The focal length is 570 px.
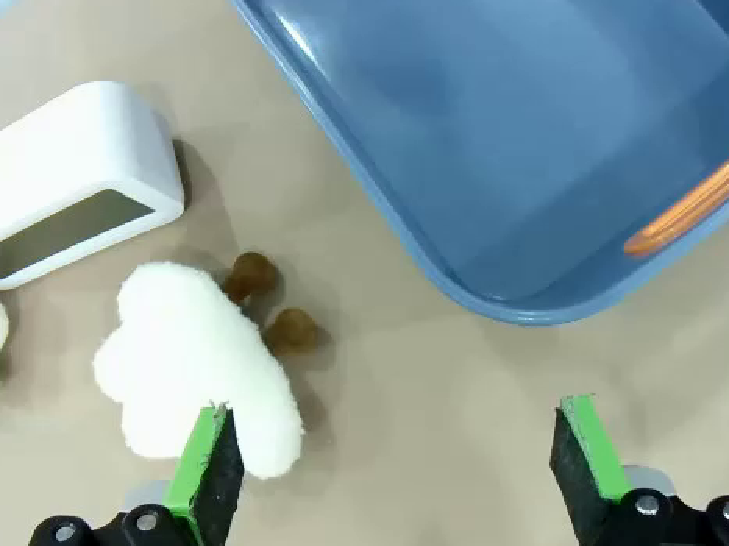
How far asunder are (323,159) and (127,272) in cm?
11.4

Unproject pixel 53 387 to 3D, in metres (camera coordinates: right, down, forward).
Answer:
(-0.168, 0.062, 0.270)

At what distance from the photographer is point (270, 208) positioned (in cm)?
25.9

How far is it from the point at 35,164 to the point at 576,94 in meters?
0.24

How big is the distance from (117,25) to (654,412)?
1.140 feet

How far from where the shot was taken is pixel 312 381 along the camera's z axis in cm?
24.8

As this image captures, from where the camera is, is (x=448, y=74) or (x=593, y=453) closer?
(x=593, y=453)

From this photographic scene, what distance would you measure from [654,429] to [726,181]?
119mm

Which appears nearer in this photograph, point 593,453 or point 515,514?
point 593,453

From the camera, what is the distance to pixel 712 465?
21.5cm

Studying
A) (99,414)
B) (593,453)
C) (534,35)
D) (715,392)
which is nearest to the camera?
(593,453)

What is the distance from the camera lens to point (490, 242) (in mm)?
237

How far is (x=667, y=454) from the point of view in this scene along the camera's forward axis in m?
0.22

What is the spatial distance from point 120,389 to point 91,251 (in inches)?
3.21

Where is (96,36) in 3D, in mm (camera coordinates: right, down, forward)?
(-160, -138, 288)

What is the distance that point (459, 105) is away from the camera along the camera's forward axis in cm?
24.6

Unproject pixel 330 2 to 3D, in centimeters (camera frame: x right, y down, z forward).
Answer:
(-1.8, -13.4, 25.9)

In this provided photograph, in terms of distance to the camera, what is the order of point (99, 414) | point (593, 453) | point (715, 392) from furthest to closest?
point (99, 414) > point (715, 392) > point (593, 453)

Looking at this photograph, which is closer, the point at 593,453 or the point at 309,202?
the point at 593,453

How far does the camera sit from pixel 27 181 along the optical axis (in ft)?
0.67

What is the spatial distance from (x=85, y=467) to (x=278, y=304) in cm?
14.1

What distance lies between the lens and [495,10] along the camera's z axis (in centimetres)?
24.7

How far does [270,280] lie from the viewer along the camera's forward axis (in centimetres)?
25.4
